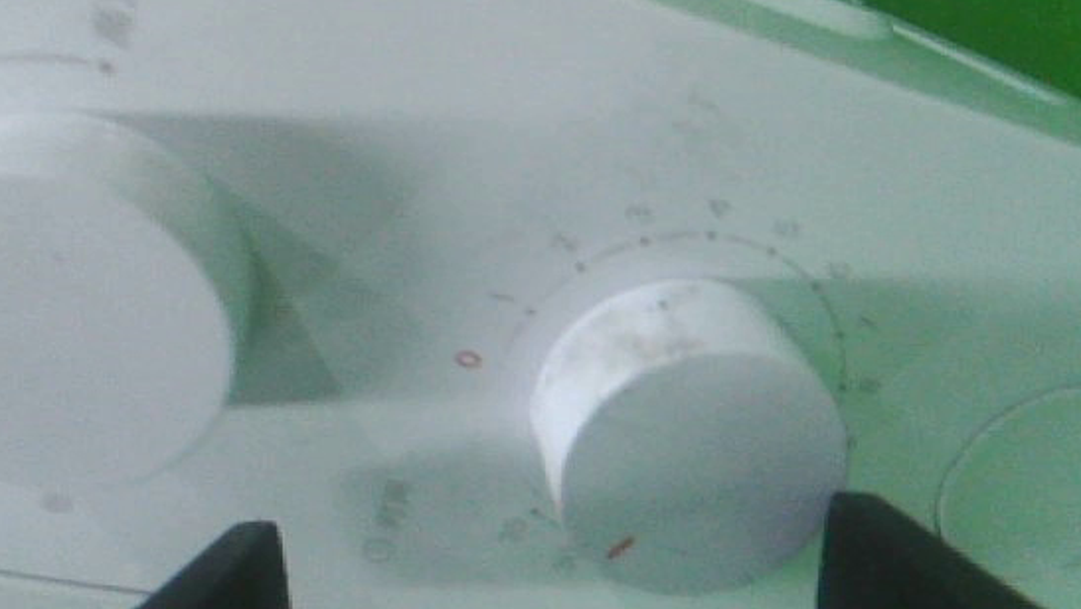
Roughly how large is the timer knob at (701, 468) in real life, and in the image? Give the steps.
True size ≈ 3.9 cm
Edges: (587, 311), (774, 567)
Size in the image = √((774 − 587)² + (567 − 311)²) = 317 px
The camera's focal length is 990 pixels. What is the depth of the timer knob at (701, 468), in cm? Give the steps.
Depth = focal length × true size ÷ size in the image = 990 × 3.9 ÷ 317 = 12.2 cm
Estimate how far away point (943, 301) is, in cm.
12.5
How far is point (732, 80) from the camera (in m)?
0.109
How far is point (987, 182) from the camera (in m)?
0.118
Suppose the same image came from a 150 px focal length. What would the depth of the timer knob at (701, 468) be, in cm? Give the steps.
Depth = focal length × true size ÷ size in the image = 150 × 3.9 ÷ 317 = 1.8 cm
